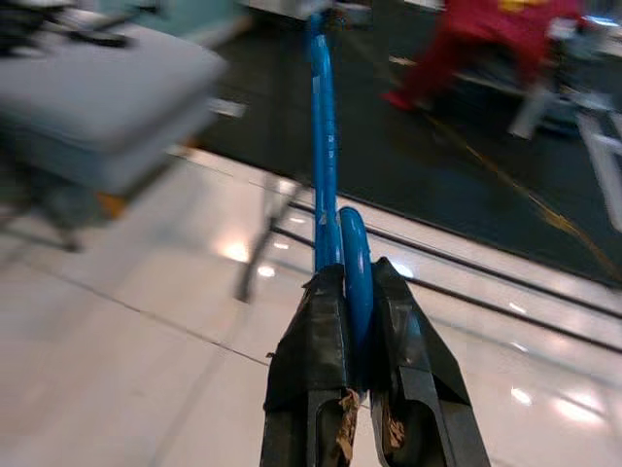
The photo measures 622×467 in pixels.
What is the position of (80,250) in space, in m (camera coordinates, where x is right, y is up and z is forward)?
(-0.576, -0.053, 0.983)

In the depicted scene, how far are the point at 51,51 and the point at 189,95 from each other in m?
0.331

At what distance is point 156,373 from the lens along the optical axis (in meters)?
0.815

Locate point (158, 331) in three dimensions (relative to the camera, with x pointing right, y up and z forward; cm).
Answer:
(-33.6, -22.6, 87.2)

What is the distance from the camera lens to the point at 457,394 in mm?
64

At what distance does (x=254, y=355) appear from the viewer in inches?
34.00

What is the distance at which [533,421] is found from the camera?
0.857 m

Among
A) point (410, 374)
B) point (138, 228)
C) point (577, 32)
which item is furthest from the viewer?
point (577, 32)

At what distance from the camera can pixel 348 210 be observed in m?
0.102

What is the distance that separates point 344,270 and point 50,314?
989 mm

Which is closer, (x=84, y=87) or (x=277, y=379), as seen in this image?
(x=277, y=379)

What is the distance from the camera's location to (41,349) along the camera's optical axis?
0.824 meters

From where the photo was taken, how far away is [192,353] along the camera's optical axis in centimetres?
85.0

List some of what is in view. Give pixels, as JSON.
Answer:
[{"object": "blue hanger", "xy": [327, 145]}]

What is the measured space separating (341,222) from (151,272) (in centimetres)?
96.1

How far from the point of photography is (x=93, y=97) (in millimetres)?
864

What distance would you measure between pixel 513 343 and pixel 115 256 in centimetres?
101.6

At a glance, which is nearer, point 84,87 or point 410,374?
point 410,374
